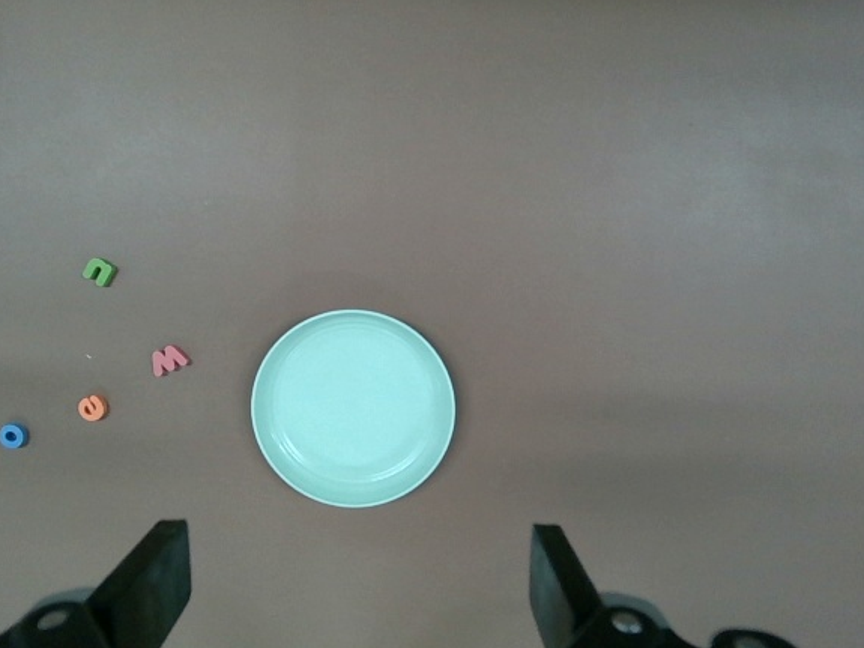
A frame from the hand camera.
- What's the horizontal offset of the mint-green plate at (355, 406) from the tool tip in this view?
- Left 1.3 inches
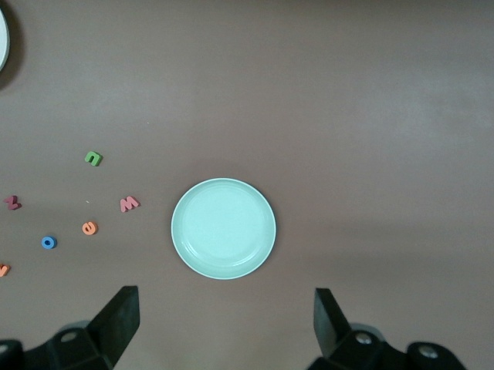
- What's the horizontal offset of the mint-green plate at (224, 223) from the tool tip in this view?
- Left 1.3 inches
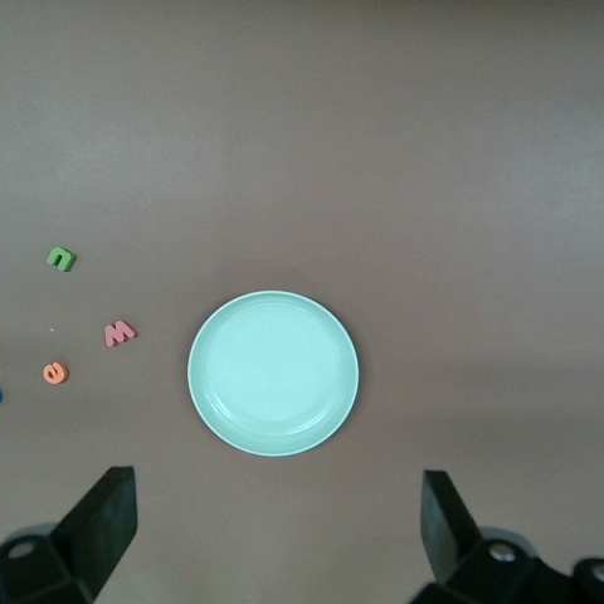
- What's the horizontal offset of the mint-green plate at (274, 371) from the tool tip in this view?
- Left 1.3 inches
